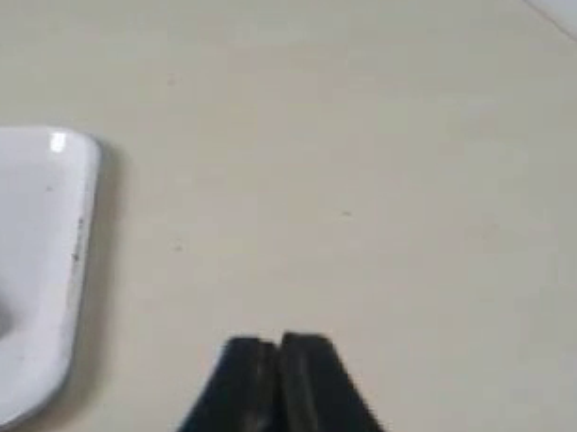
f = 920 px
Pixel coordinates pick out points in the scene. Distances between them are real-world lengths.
Prompt: Please give distance of the spot at (412, 365) from the spot at (190, 61).
Response: 261 mm

Prompt: Please give distance of the spot at (545, 267) from the spot at (358, 17).
Response: 249 mm

Prompt: Please give distance of the spot at (544, 213) from the spot at (344, 168).
Response: 97 mm

Prompt: distance camera the spot at (358, 17)
Response: 591 mm

